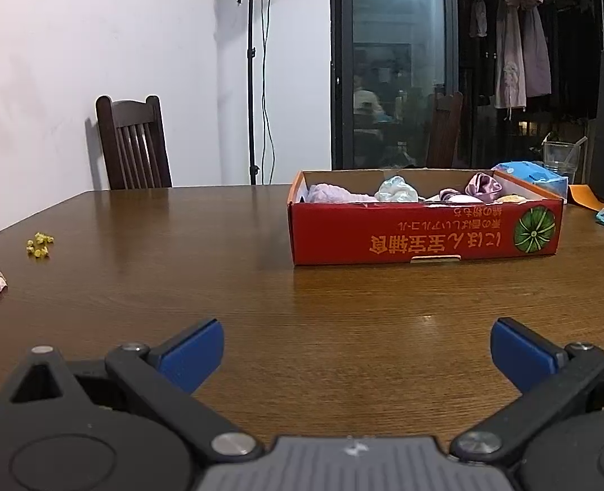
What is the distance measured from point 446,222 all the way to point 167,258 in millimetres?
334

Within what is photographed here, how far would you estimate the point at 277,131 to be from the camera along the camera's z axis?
2.058 meters

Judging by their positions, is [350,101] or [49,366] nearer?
[49,366]

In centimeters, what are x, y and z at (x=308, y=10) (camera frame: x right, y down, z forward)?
(0.4, -116.7, 187.4)

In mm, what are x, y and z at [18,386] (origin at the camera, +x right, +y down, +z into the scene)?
(-64, 32, 75)

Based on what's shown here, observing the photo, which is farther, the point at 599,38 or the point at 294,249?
the point at 599,38

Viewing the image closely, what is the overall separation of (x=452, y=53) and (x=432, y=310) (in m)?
2.048

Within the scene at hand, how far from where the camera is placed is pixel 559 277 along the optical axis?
388mm

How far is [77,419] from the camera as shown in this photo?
64 millimetres

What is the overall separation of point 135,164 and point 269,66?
1.080m

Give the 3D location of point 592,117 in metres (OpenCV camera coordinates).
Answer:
(2.421, -1.066, 2.811)

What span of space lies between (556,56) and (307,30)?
7.357 feet

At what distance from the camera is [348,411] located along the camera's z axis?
0.241 m

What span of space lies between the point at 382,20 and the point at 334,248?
1981 mm

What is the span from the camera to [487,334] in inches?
12.02

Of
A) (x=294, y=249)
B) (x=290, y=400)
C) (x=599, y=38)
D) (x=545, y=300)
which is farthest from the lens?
(x=599, y=38)

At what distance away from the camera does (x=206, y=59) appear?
1834 millimetres

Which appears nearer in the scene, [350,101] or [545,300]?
[545,300]

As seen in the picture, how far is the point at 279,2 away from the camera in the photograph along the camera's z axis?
185.3cm

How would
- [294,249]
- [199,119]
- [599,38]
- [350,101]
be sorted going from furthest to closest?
[599,38], [350,101], [199,119], [294,249]

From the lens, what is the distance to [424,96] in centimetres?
212.9

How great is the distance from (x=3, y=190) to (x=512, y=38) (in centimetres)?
339.4

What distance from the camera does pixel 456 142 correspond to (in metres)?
1.713
